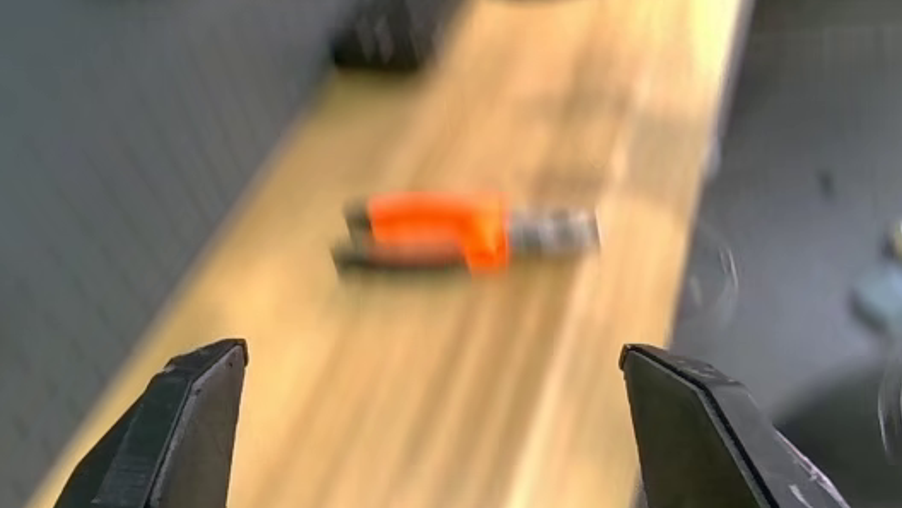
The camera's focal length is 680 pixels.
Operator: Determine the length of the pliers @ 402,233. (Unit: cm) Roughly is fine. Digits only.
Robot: 15
